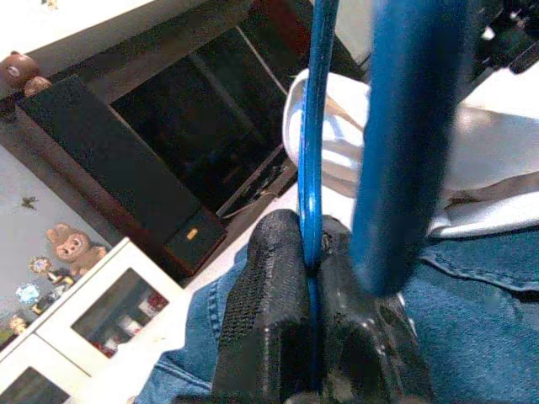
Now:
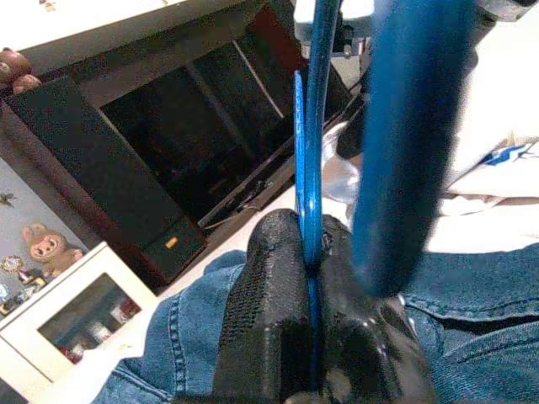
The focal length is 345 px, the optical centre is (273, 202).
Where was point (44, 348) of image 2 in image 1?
[78, 343]
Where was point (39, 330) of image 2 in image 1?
[72, 327]
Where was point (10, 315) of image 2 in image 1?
[44, 314]
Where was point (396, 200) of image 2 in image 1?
on the gripper
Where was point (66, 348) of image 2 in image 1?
[100, 342]
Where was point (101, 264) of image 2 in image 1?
[125, 260]
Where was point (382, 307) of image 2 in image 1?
on the gripper
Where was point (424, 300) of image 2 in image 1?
[488, 271]
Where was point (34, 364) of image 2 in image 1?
[71, 359]
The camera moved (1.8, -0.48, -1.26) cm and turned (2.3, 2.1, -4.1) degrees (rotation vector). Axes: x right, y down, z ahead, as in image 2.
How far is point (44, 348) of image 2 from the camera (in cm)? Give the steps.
Same point in image 1: (78, 343)
Lens distortion: small
With the camera's turn undone = (78, 343) rotated by (-2.3, -2.1, 4.1) degrees = (47, 347)
Shift in x = 47 - 44 = 3 px, too small to triangulate
Depth ≈ 103.2 cm
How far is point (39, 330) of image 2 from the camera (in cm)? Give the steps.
Same point in image 1: (72, 327)
Lens distortion: small
With the camera's turn undone = (72, 327) rotated by (-2.3, -2.1, 4.1) degrees = (42, 330)
Shift in x = 42 - 39 = 3 px, too small to triangulate
Depth ≈ 103.8 cm
